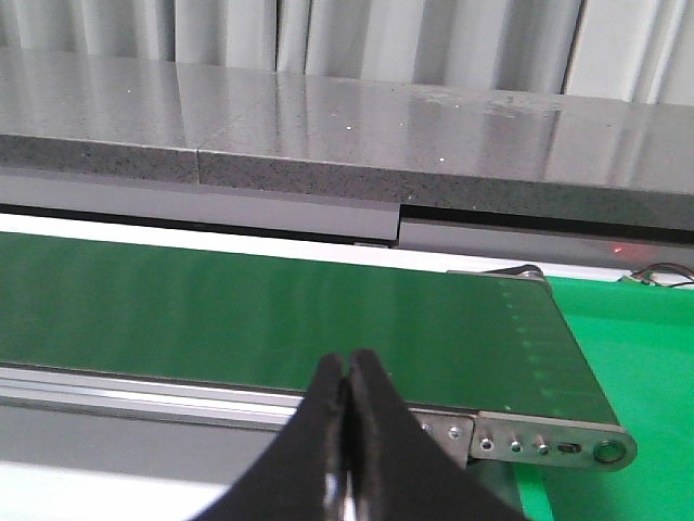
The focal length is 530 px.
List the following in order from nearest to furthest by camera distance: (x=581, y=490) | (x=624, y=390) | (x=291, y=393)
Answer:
(x=291, y=393) < (x=581, y=490) < (x=624, y=390)

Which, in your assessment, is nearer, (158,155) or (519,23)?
(158,155)

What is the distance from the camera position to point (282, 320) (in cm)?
34.0

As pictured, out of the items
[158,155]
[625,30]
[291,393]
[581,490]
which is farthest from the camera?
[625,30]

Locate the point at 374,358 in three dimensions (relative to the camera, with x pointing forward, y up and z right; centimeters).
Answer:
(10.6, -2.2, 0.6)

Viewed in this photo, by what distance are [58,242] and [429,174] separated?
0.348m

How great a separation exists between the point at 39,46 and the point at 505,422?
4.059ft

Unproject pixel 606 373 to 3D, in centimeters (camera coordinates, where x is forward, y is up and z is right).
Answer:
(42.2, -9.9, 20.6)

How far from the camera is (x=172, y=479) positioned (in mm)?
312

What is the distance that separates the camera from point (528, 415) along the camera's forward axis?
10.89 inches

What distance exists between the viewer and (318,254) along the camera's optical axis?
0.579 metres

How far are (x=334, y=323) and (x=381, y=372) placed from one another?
0.243 meters

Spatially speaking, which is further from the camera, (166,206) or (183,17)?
(183,17)

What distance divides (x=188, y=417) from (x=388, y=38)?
0.929m

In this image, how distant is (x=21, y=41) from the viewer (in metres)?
1.133

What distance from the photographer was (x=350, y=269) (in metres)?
0.406

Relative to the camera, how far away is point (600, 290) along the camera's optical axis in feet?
1.600

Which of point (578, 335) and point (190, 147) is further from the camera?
point (190, 147)

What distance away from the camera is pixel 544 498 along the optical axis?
0.917ft

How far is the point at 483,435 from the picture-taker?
275mm

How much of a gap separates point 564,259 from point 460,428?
0.387 metres

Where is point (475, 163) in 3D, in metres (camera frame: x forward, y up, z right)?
(0.597, 0.094, 0.147)
